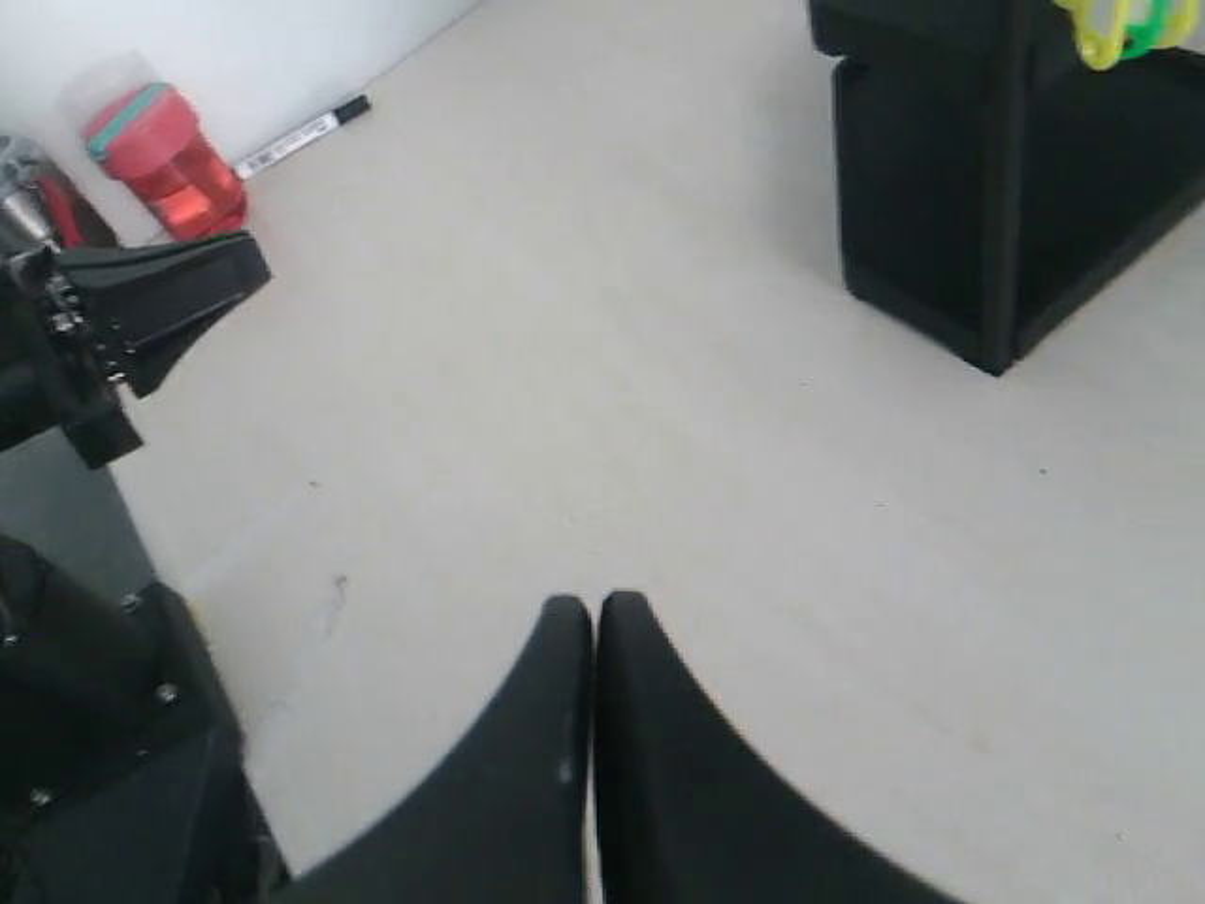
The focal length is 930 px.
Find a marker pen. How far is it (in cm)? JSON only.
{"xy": [321, 127], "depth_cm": 88.6}
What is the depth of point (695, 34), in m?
0.777
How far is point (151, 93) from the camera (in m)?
0.759
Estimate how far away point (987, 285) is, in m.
0.429
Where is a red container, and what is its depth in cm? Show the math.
Pixel: (147, 142)
Edge pixels: (140, 199), (203, 136)
Size in the image = sqrt((203 - 140)^2 + (199 - 136)^2) = 89 px
True size ≈ 7.2 cm
Distance from the camera = focal length * true size / size in the image = 930 * 7.2 / 89 = 75.2 cm
